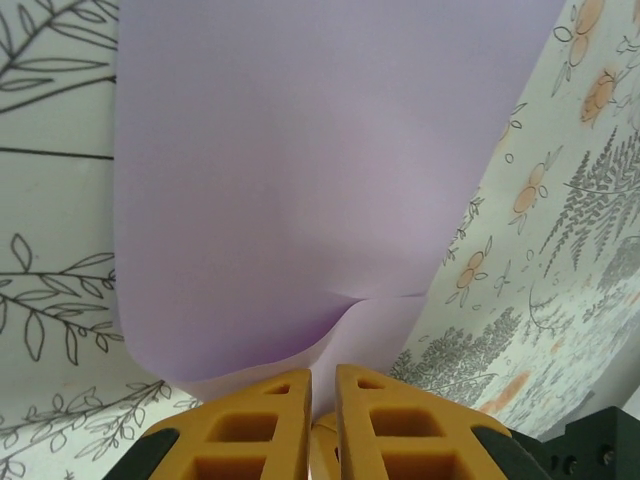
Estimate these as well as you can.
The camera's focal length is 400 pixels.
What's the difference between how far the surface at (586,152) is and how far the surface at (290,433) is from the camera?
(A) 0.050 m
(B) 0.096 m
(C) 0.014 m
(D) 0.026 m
B

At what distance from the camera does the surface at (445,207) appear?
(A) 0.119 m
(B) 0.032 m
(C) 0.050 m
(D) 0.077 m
A

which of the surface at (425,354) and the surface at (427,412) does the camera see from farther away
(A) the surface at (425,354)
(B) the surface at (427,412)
A

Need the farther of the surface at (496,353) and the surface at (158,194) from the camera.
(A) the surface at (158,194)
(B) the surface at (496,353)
B

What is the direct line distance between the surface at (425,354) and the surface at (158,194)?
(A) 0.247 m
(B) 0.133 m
B

